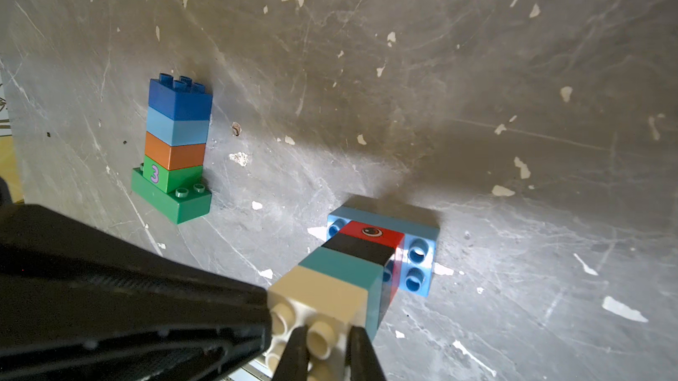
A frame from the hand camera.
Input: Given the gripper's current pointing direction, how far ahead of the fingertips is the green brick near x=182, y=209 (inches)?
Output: 4.8
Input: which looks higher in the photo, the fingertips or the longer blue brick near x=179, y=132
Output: the longer blue brick near x=179, y=132
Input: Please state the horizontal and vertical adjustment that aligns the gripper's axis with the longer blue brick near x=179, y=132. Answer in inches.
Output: left: 4.1 and up: 1.1
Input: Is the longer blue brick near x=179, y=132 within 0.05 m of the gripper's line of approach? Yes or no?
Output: no
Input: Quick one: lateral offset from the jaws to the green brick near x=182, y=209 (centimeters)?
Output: left: 11.0
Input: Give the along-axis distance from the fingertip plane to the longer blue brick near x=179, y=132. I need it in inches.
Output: 5.1
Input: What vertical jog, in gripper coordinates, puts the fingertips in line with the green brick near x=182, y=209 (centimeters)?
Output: down: 2.6
